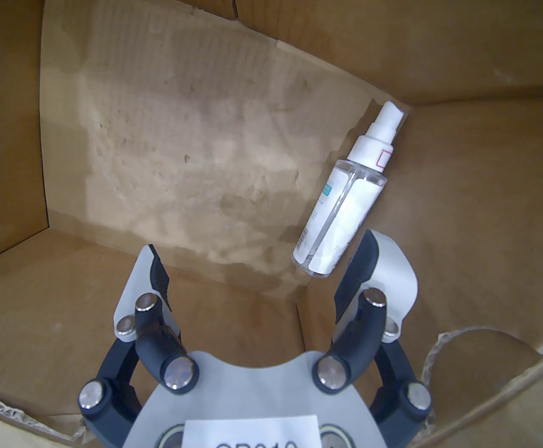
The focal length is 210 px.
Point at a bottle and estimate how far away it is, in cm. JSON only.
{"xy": [355, 182], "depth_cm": 14.6}
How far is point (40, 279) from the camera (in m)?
0.157
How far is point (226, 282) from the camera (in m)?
0.236
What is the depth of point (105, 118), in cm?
16.0
